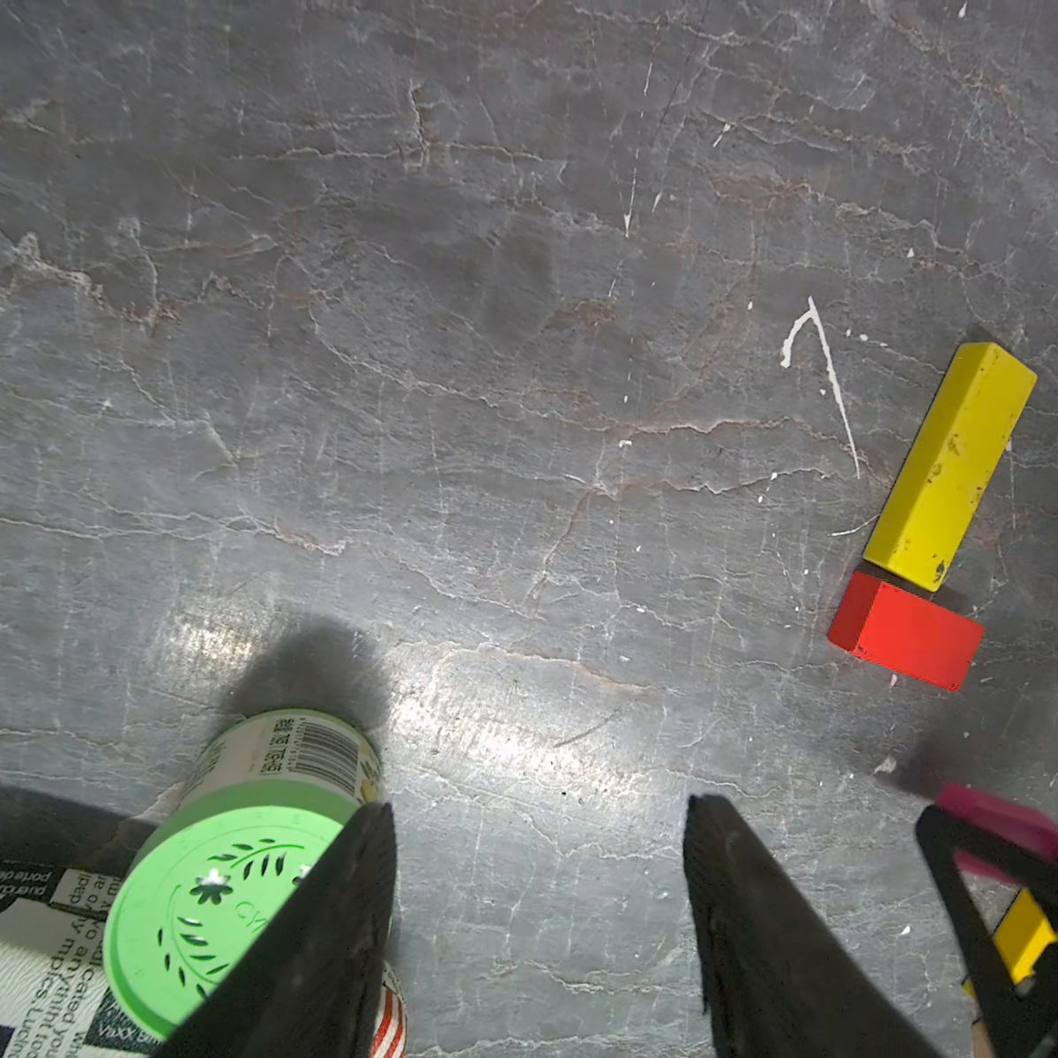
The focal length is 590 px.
Along the viewing direction, how far away is the yellow block @ (x=976, y=406)?
Roughly 0.225 m.

The yellow block @ (x=976, y=406) — how wide is it in reality?
Roughly 0.031 m.

